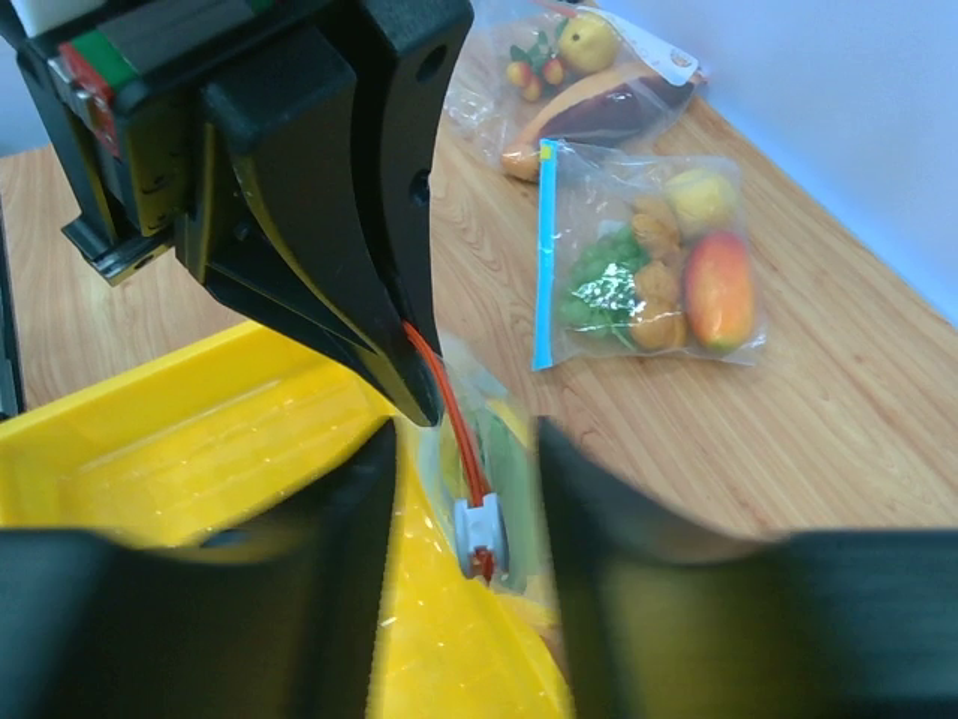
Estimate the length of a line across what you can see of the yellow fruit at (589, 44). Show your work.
Physical size: about 5.9 cm
Opposite edges: (563, 31), (614, 57)
Apparent size = sqrt((614 - 563)^2 + (57 - 31)^2) = 57 px
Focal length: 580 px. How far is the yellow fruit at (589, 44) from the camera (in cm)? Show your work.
Distance = focal length * physical size / apparent size = 580 * 5.9 / 57 = 60.0 cm
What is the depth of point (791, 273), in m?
0.512
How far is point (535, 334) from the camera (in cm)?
44.8
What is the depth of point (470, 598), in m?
0.367
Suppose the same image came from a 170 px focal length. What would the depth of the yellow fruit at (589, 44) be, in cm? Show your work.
Distance = focal length * physical size / apparent size = 170 * 5.9 / 57 = 17.6 cm
